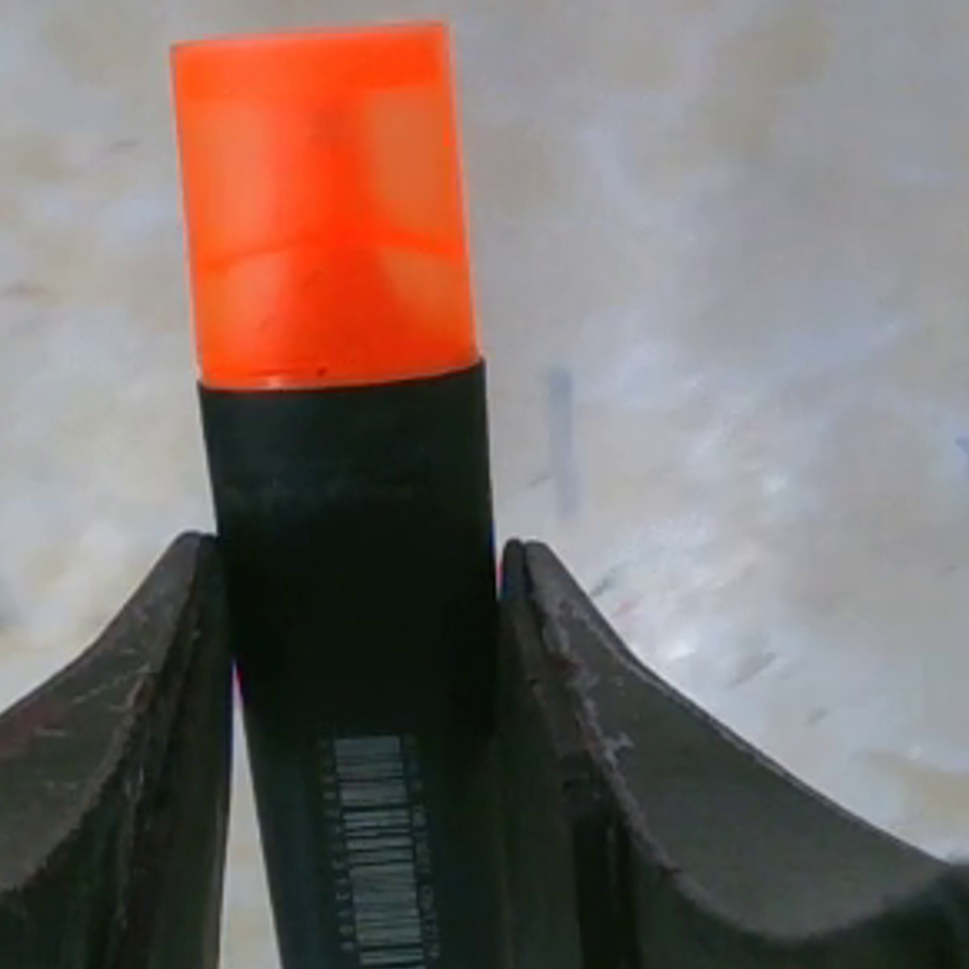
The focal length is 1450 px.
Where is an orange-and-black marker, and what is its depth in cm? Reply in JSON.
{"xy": [324, 168], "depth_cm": 12.8}
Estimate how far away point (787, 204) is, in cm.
22.9
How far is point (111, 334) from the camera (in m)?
0.235
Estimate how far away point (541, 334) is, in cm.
23.3
